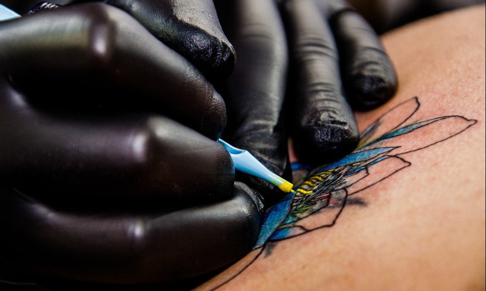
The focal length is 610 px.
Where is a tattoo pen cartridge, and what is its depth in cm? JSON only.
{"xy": [254, 167], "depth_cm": 16.1}
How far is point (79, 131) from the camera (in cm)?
12.8
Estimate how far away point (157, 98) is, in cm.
13.3
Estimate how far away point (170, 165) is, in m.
0.131
